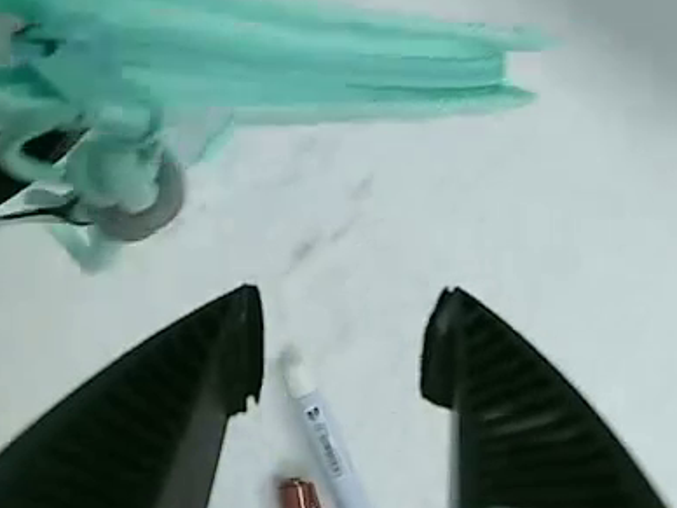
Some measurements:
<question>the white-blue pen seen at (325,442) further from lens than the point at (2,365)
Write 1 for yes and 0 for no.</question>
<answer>1</answer>
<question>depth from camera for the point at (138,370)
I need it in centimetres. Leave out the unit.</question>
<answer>11.1</answer>
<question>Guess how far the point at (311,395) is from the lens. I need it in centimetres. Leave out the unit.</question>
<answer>35.4</answer>
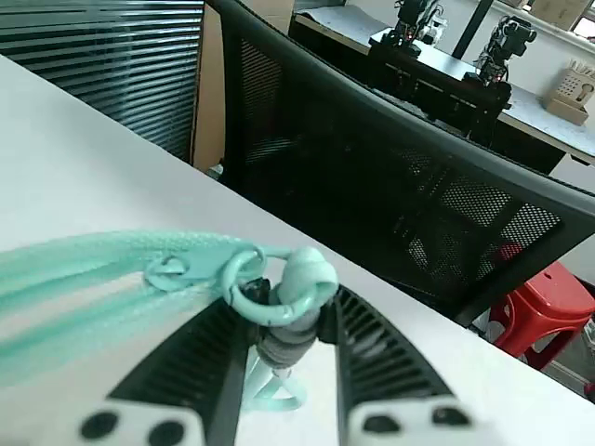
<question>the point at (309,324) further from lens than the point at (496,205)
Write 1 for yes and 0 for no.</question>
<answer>0</answer>
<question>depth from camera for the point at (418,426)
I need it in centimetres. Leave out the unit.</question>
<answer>7.7</answer>
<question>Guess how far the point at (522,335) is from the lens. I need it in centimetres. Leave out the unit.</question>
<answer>138.7</answer>
